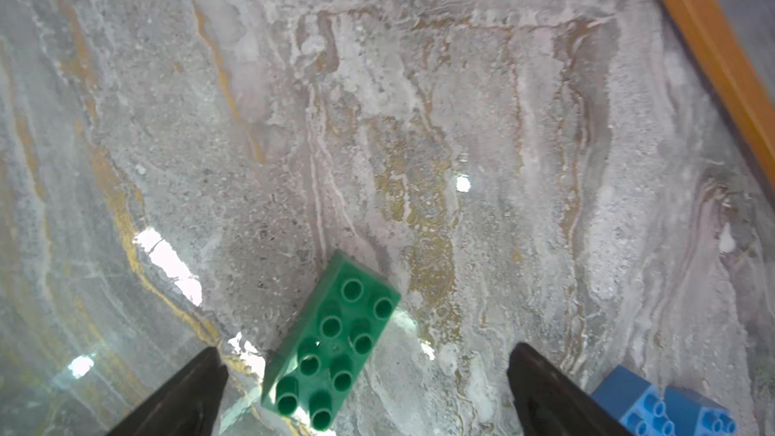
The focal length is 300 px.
The lateral offset of the blue brick located at (705, 425) from the gripper fingertips is 0.221 m right.
Viewed through the wrist-mounted camera, the blue brick located at (705, 425) is displaced vertically from the gripper's boresight by 0.126 m down.
The range from the camera to the green brick located at (313, 368) is 0.120 m.
The forward offset of the blue brick located at (705, 425) from the gripper's fingertips along the gripper's axis is 0.045 m.
